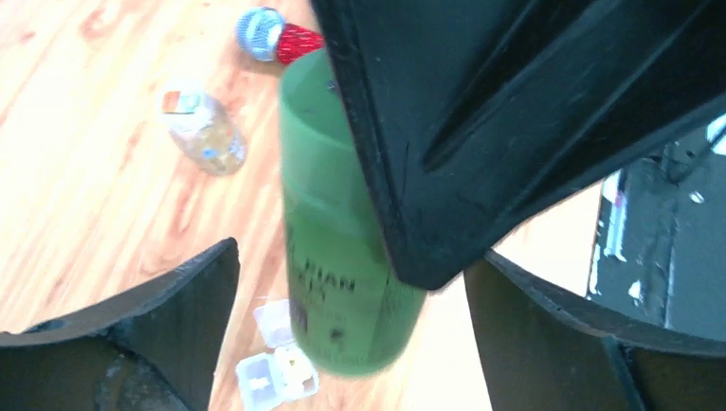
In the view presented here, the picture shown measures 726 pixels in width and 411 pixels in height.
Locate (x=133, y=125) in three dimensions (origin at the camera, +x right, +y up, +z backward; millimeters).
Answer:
(-231, 80, -403)

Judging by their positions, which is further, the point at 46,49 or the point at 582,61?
the point at 46,49

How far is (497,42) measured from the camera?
68 mm

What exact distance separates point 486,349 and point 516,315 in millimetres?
25

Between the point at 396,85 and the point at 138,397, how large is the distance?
0.243 ft

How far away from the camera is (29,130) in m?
0.403

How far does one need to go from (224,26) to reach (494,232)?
441mm

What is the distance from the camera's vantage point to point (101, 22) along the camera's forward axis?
442mm

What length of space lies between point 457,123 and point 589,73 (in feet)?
0.076

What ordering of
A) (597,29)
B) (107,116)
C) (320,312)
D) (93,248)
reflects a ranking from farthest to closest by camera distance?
(107,116) → (93,248) → (320,312) → (597,29)

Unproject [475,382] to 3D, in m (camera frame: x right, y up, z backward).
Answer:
(0.090, -0.143, -0.332)

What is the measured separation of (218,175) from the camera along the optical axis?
383 mm

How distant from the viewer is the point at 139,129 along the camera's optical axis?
0.402 m

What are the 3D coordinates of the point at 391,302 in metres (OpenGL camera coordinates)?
(0.009, -0.029, -0.123)

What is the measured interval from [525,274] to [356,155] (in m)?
0.065

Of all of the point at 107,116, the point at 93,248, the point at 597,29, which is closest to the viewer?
the point at 597,29

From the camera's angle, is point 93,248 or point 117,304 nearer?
point 117,304

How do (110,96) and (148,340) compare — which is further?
(110,96)

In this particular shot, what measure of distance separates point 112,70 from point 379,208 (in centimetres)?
45.5

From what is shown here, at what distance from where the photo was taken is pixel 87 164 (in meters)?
0.391

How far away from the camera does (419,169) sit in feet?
0.273

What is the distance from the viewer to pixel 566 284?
35.4 centimetres

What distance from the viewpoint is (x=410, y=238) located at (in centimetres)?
9.2
